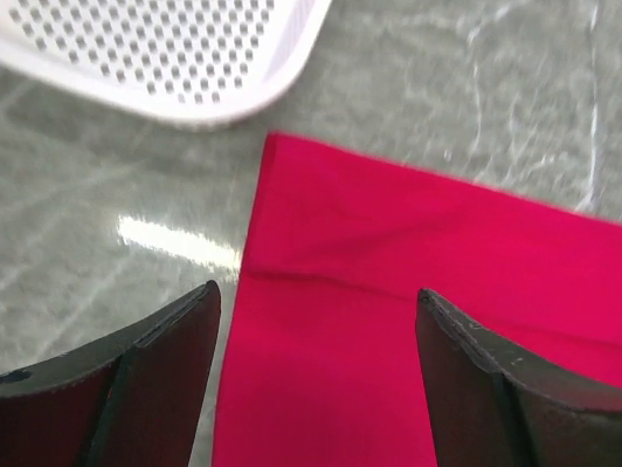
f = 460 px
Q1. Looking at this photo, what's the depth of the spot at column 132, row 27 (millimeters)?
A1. Roughly 331 millimeters from the viewpoint.

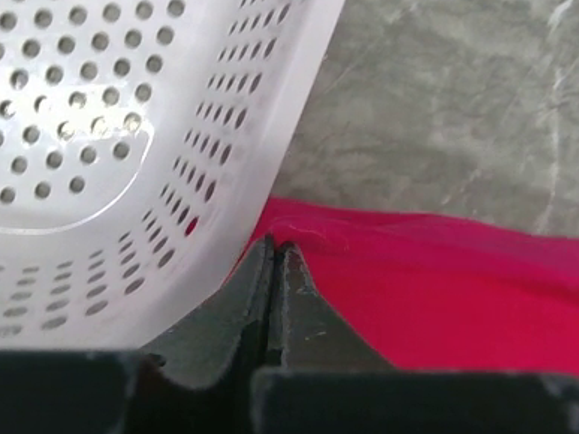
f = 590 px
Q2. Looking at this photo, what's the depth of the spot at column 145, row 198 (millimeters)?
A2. Roughly 221 millimeters from the viewpoint.

